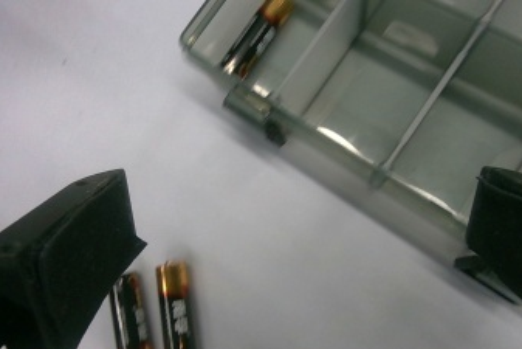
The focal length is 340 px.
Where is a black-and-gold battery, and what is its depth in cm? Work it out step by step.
Position in the image: (129, 314)
Edges: (115, 326), (144, 321)
Size in the image = sqrt((144 - 115)**2 + (326 - 321)**2) = 29 px
Actual size ~ 1.3 cm
Depth = focal length * actual size / size in the image = 340 * 1.3 / 29 = 15.2 cm
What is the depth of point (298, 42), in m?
0.170
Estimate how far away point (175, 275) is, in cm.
15.4
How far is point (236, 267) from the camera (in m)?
0.161
